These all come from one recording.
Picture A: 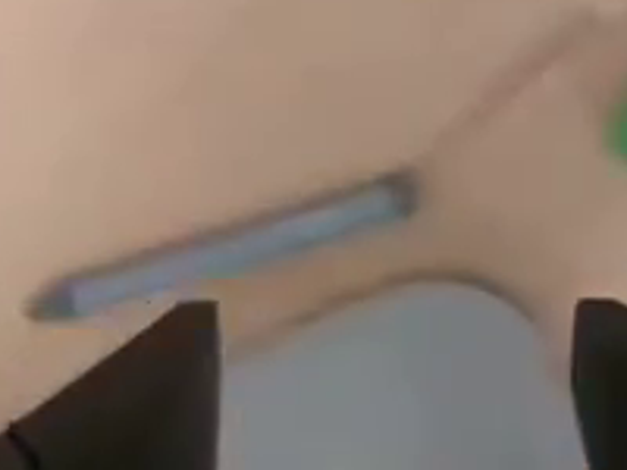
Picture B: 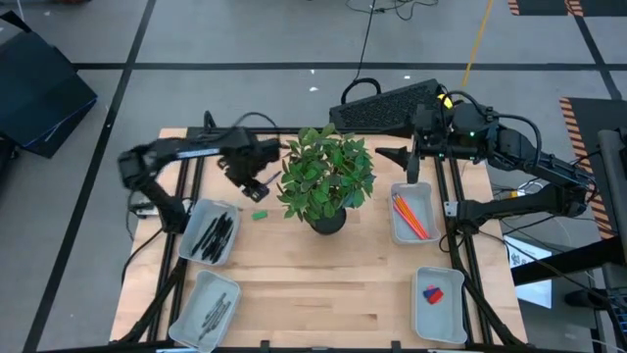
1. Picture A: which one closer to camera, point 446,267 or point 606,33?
Point 606,33
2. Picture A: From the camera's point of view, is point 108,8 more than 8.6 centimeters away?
Yes
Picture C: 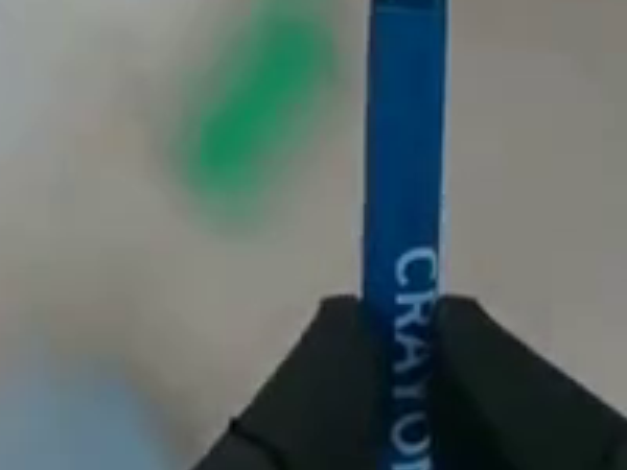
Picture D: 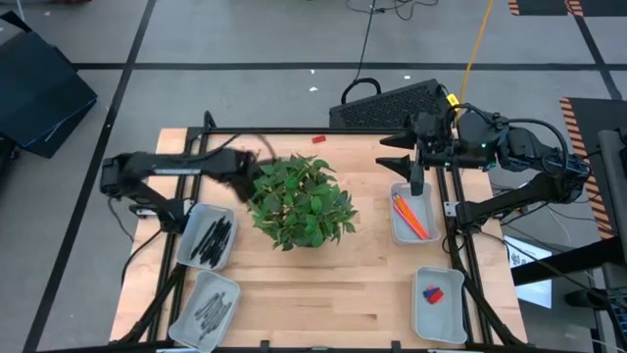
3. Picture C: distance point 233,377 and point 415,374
16 centimeters
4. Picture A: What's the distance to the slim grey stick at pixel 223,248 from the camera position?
21 centimeters
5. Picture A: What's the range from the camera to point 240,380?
23 centimeters
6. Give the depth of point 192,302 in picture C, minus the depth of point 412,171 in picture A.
4 centimeters
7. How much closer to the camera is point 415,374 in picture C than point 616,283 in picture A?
12 centimeters
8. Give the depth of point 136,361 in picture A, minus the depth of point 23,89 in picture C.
-13 centimeters
